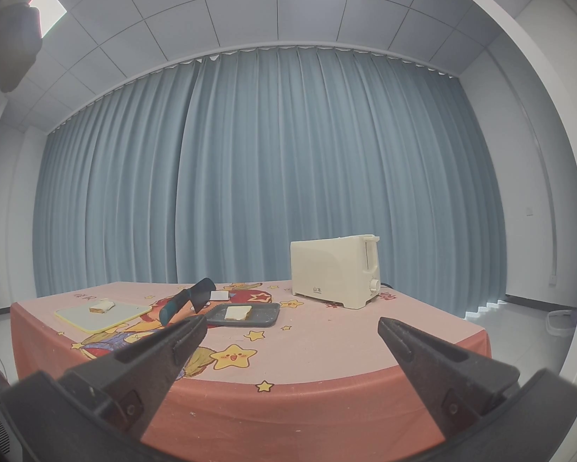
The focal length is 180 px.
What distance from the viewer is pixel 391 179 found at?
1.290 meters

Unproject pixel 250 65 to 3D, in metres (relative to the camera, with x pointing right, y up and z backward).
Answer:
(-0.373, 1.572, -1.373)

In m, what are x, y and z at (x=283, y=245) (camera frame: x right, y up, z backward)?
(-0.036, -0.101, -1.248)

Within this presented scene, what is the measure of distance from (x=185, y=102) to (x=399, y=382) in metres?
2.050

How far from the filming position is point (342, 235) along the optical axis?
1.266 metres

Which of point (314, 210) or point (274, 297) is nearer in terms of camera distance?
point (274, 297)

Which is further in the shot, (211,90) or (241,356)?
(211,90)

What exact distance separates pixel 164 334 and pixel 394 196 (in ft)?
5.015

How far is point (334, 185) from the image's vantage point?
4.234ft

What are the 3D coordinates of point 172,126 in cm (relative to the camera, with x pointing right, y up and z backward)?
(-100.3, 89.8, -129.9)

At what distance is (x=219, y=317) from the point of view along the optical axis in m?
0.357

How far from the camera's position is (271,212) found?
126.3 cm

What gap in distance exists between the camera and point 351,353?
0.216m

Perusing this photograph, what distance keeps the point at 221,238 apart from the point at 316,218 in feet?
2.238

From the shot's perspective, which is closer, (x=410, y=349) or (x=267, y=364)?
(x=410, y=349)

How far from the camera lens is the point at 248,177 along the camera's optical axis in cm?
128.8

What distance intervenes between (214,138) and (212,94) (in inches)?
17.94

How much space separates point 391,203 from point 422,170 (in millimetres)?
457

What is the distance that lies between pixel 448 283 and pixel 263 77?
8.094ft

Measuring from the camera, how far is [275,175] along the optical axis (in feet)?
4.219

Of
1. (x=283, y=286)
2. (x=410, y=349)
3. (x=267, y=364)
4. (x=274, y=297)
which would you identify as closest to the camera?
(x=410, y=349)

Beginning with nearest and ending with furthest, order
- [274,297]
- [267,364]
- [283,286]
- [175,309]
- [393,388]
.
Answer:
[393,388]
[267,364]
[175,309]
[274,297]
[283,286]

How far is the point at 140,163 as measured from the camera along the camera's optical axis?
50.57 inches
